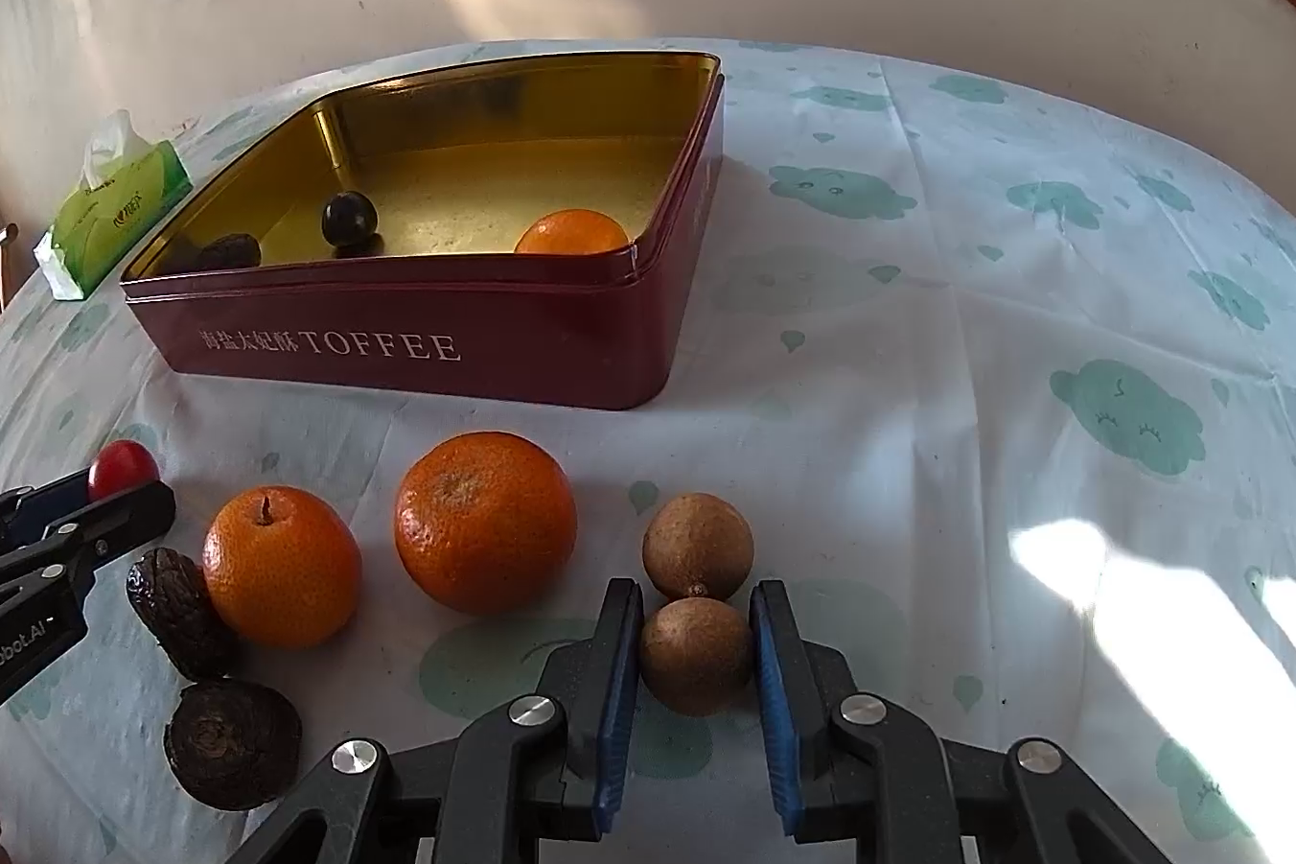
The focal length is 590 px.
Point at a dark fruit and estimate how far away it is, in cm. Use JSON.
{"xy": [231, 734], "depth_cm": 8.8}
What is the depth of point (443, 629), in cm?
12.6
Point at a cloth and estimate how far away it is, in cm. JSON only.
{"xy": [1068, 439], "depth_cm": 15.5}
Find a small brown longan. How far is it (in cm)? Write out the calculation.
Position in the image: (700, 548)
Edges: (643, 544), (753, 548)
Size in the image = √((753 − 643)² + (548 − 544)²) = 110 px
Physical size ≈ 2.2 cm
Depth = focal length × physical size / size in the image = 590 × 2.2 / 110 = 11.8 cm
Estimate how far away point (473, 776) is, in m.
0.06
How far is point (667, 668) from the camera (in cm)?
10.1
